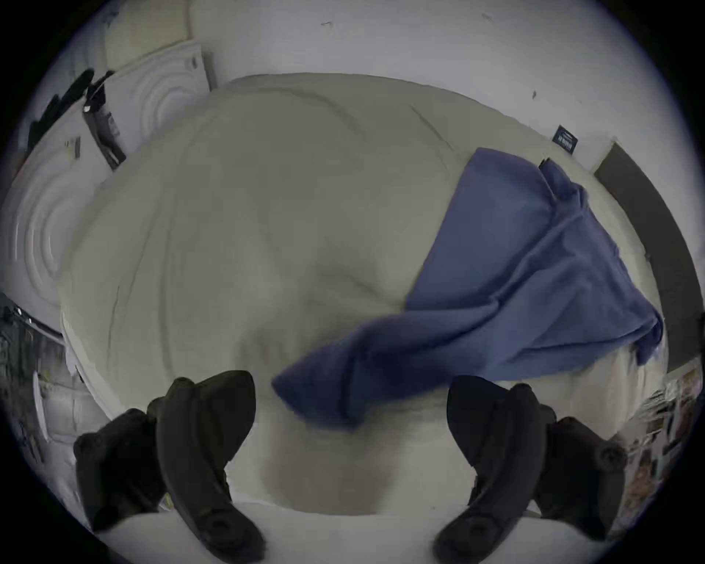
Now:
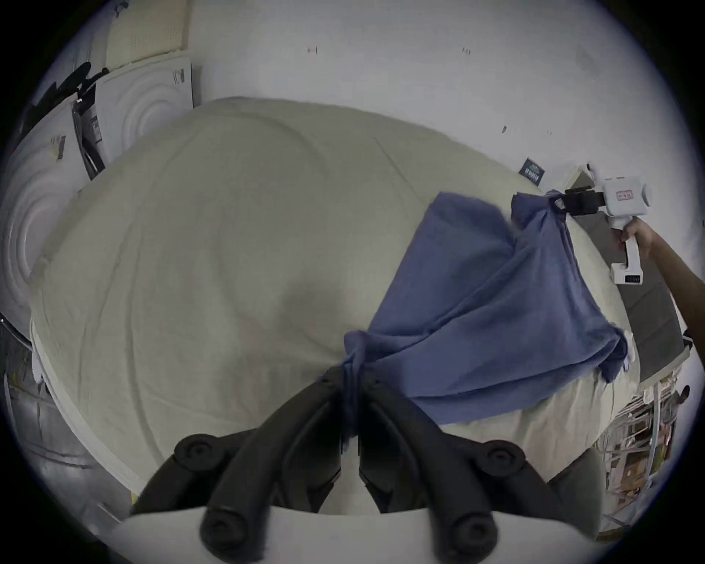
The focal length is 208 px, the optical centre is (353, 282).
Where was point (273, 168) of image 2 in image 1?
[304, 130]
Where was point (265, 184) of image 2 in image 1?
[298, 144]
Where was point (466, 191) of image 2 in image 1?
[504, 151]
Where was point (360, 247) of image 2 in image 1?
[406, 196]
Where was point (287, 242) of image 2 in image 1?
[327, 194]
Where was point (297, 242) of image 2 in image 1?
[339, 193]
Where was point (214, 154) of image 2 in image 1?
[240, 125]
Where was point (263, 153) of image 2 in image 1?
[291, 119]
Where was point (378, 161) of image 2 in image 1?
[412, 120]
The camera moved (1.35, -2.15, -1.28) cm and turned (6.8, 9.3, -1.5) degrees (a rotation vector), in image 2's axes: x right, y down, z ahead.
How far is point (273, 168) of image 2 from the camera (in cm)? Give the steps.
Match in image 1: (304, 130)
Lens distortion: too large to triangulate
Depth ≈ 26.4 cm
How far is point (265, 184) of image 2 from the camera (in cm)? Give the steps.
Match in image 1: (298, 144)
Lens distortion: too large to triangulate
Depth ≈ 23.9 cm
